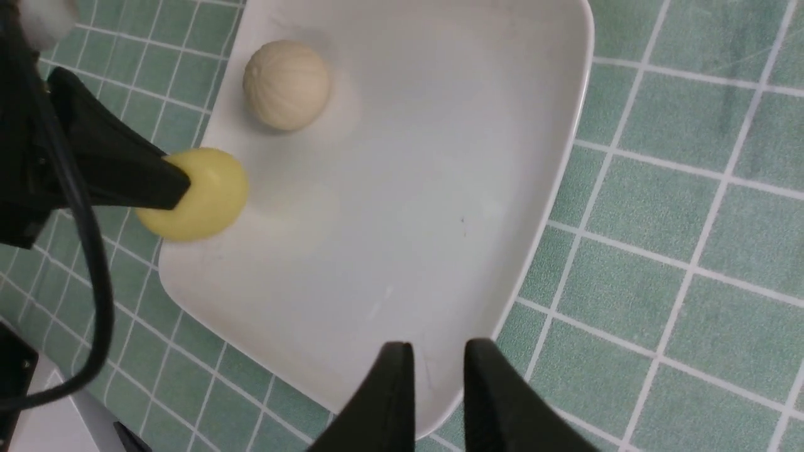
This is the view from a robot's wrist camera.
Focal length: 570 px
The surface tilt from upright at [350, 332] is 90 degrees.
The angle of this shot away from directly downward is 34 degrees.
